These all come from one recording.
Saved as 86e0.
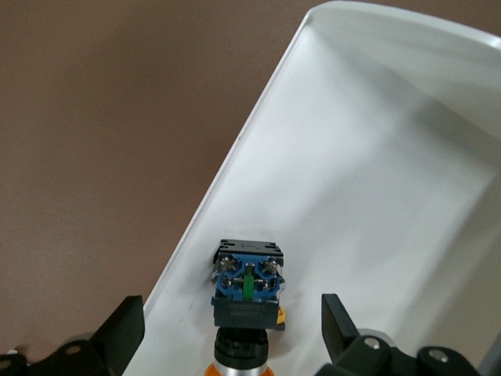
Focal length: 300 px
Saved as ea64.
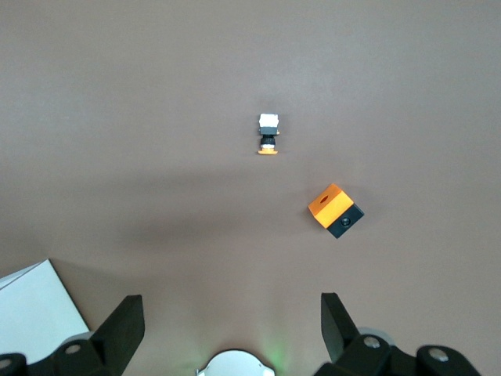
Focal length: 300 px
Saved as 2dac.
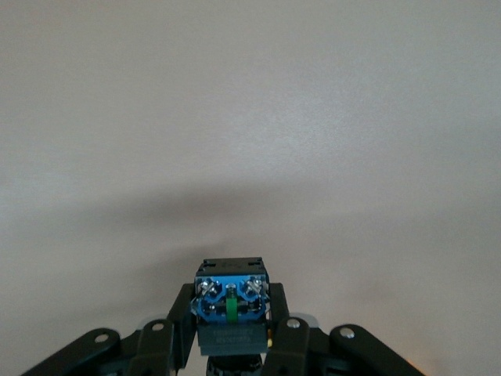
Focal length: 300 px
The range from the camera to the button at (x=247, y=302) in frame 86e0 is 6.0 in.
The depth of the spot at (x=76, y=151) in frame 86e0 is 14.7 in.
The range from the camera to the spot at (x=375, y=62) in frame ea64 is 22.5 in.
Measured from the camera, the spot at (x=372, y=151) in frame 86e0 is 7.1 in away.
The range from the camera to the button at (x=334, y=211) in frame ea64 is 22.0 in.
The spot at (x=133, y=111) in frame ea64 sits 23.6 in from the camera.
